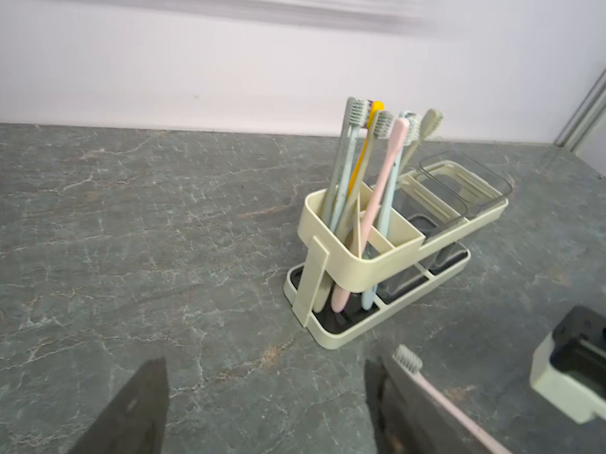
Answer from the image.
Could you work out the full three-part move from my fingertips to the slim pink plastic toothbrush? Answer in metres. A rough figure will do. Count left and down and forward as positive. [-0.10, -0.01, 0.17]
